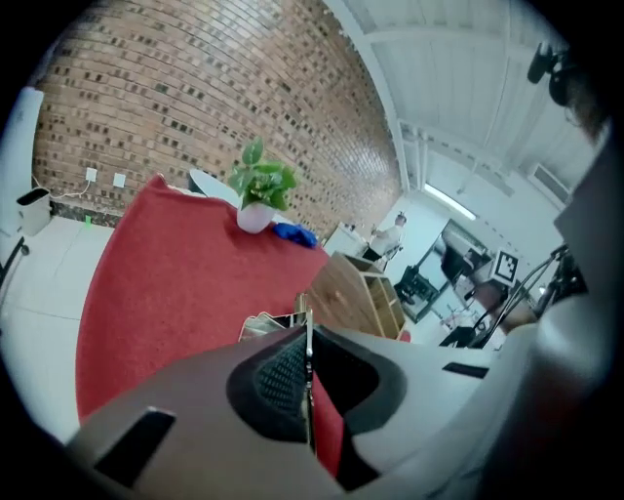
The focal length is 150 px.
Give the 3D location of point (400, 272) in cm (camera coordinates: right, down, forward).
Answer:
(270.2, 76.9, 417.5)

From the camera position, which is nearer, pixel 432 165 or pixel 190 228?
pixel 190 228

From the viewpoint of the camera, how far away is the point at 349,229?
287.2 cm

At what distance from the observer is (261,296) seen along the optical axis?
0.250 meters

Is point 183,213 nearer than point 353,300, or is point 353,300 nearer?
point 353,300

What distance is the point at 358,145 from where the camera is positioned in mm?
1915

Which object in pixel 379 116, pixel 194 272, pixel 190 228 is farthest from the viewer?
pixel 379 116

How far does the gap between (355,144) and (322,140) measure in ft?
2.102

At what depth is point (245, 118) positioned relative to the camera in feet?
3.159

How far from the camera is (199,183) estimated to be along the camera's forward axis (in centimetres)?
69.3

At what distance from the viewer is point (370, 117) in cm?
166.2

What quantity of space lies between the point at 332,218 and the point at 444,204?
3.893 meters

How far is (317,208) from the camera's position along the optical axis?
2.288 meters

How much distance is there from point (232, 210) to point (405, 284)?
4.277 metres

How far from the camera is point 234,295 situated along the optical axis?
0.214 metres

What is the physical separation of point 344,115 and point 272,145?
102.9 centimetres

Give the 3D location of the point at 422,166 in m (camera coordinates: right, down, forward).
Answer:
(2.506, -1.875, 2.672)

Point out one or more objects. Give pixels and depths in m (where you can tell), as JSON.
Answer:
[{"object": "clip", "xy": [260, 323]}, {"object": "compartment box", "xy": [358, 290], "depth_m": 0.217}]
